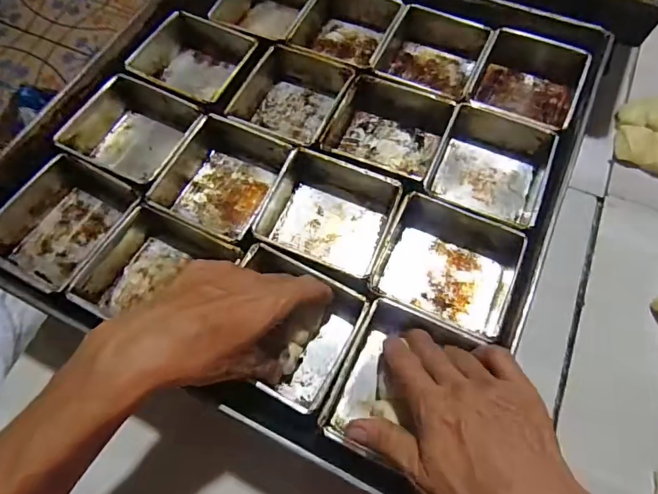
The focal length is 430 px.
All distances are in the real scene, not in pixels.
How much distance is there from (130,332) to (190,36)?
39.2 cm

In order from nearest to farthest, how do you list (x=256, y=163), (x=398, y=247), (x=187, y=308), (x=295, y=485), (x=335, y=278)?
(x=187, y=308), (x=335, y=278), (x=398, y=247), (x=256, y=163), (x=295, y=485)

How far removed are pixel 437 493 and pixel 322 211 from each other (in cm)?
25.2

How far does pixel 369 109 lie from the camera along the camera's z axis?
47.1cm

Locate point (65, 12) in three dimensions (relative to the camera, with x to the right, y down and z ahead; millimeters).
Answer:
(-1151, -1025, 1873)

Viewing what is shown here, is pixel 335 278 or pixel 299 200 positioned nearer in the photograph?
pixel 335 278

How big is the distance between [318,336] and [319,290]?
0.194 ft

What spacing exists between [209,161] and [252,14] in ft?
0.711

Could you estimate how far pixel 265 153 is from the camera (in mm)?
417

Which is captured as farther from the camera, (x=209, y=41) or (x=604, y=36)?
(x=209, y=41)

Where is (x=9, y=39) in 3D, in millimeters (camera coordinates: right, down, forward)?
(-1303, -851, 1763)

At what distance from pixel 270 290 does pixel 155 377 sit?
89 mm

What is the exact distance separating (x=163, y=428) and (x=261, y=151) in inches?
12.22

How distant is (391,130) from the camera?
45.4 cm

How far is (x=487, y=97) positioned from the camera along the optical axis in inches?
18.11

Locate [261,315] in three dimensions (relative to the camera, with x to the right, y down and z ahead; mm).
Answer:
(-44, 45, 289)

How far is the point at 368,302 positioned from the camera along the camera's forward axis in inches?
13.52

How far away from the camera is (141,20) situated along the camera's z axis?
1.543 feet

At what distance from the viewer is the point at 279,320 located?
11.85 inches

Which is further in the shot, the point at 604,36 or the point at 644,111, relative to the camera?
the point at 644,111

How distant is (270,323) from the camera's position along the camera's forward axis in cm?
29.3

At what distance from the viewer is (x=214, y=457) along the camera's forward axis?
49.4 centimetres

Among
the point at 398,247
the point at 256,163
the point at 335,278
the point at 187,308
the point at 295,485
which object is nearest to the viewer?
the point at 187,308
